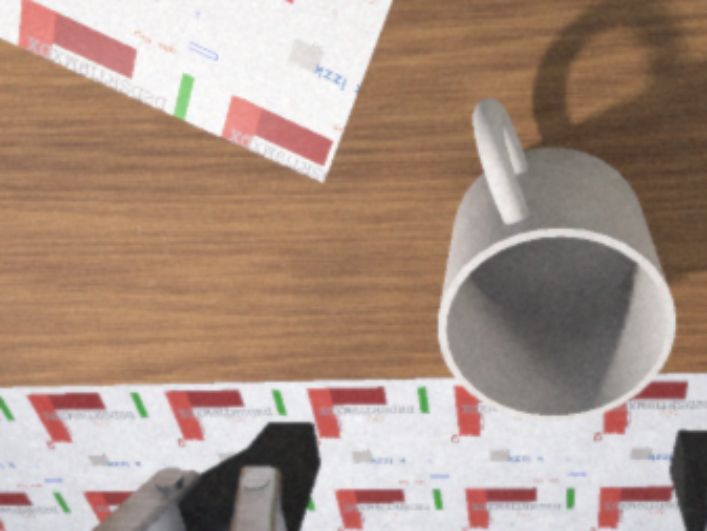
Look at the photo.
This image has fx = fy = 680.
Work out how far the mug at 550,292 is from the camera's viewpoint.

I'd estimate 12.4 inches.

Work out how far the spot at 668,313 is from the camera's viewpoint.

I'd estimate 9.0 inches.

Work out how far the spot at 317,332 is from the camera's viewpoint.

I'd estimate 14.2 inches.

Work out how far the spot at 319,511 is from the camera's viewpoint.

I'd estimate 60.2 inches.

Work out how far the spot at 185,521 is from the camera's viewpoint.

I'd estimate 4.7 inches.

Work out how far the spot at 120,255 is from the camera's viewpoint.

I'd estimate 14.1 inches.

